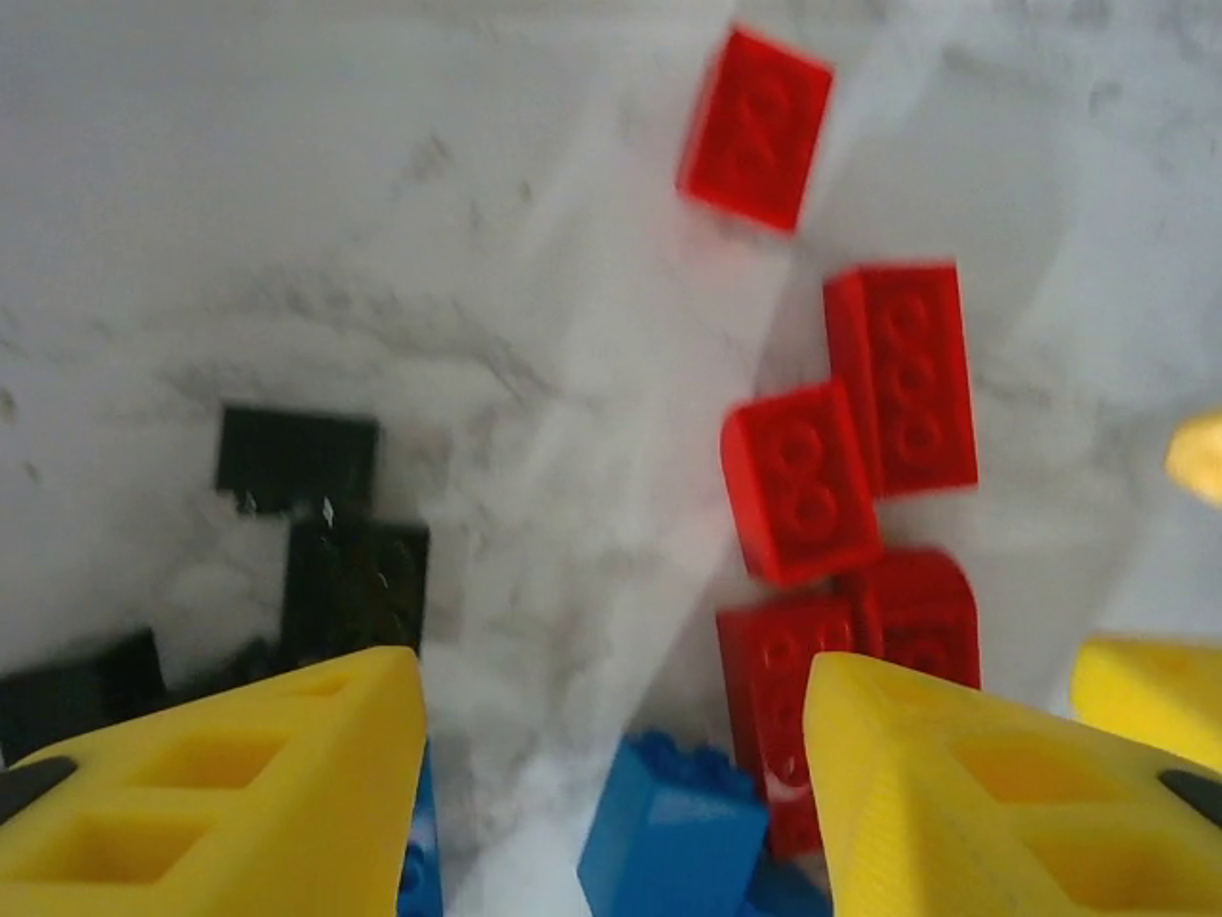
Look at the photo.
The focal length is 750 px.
<question>Do you know how wide the red lego @ [753, 138] is (cm)? A rough figure will do.</question>
<answer>3 cm</answer>
<question>Depth of the small blue plastic brick @ [680, 820] from the viewer (cm)? A rough figure will do.</question>
<answer>17 cm</answer>
<question>I'm wondering how far the small blue plastic brick @ [680, 820] is from the red lego @ [753, 138]. In cm, please. A rough figure will do.</question>
<answer>17 cm</answer>
<question>what depth is the red lego @ [753, 138] at
In cm, please. A rough figure will do.</question>
<answer>20 cm</answer>
